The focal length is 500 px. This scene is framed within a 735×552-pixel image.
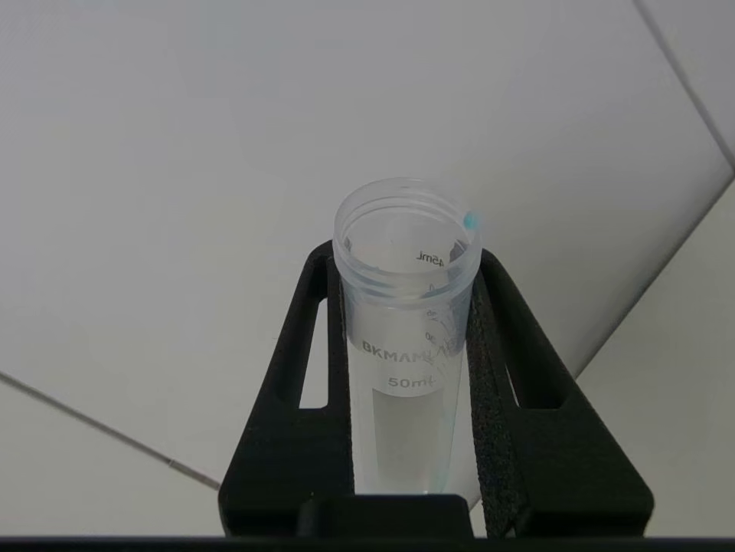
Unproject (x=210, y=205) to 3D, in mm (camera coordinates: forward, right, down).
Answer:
(255, -81, -36)

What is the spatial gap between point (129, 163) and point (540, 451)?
0.232 meters

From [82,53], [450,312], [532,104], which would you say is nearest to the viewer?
[450,312]

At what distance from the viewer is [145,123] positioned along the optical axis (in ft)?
0.774

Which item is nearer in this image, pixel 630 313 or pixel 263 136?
pixel 263 136

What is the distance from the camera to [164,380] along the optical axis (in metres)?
0.270

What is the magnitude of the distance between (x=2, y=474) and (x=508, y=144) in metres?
0.338

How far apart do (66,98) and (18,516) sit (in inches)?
8.68

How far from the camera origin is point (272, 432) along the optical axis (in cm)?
7.5

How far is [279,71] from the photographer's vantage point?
9.90 inches

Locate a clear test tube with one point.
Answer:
(406, 321)

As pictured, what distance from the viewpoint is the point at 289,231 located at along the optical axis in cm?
27.2

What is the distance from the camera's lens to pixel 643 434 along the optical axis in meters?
0.321

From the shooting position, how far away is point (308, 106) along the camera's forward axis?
26.0 centimetres

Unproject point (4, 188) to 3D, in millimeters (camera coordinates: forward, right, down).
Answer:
(222, -167, -40)

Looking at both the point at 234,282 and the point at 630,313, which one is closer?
the point at 234,282

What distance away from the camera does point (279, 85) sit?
25.3 cm

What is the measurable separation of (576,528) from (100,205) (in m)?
0.243
